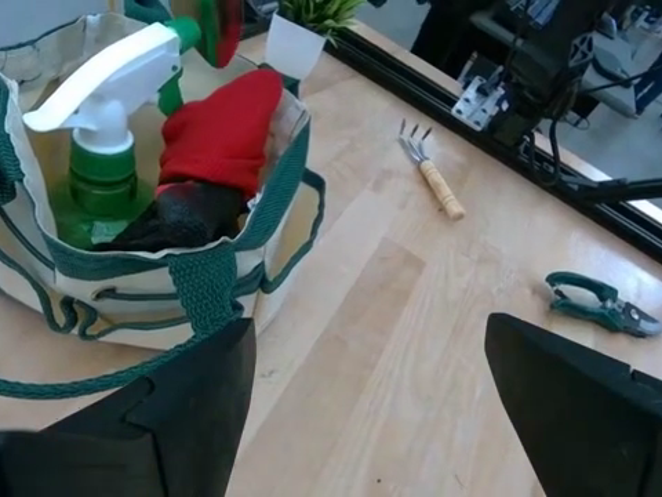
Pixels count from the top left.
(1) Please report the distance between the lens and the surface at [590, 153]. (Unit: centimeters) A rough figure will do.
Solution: 292 centimeters
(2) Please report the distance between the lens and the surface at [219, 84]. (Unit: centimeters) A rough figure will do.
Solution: 28 centimeters
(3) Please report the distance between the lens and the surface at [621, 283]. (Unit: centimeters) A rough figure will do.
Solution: 54 centimeters
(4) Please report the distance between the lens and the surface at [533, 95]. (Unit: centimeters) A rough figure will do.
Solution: 59 centimeters
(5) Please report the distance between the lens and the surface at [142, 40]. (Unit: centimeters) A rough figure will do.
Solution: 21 centimeters
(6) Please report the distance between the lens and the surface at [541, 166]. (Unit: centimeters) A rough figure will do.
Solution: 62 centimeters
